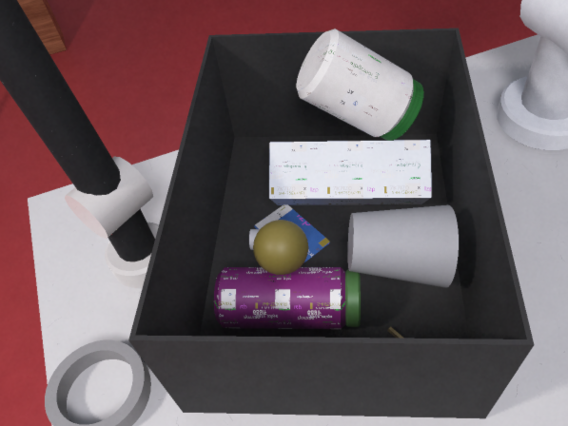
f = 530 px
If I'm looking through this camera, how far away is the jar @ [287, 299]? 53.7 cm
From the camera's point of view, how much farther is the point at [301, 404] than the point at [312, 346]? 10.5 cm
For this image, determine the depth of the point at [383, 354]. 40.1 cm
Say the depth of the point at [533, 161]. 70.4 cm
